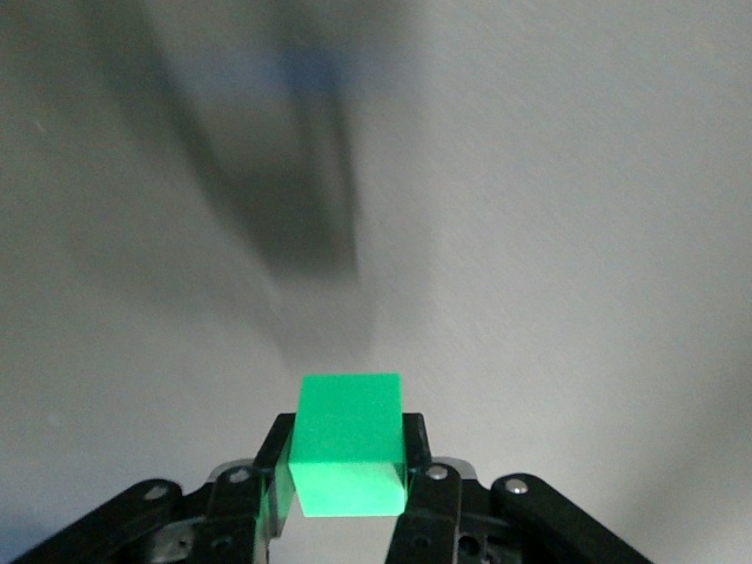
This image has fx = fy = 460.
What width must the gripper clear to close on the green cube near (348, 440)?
3.4 cm.
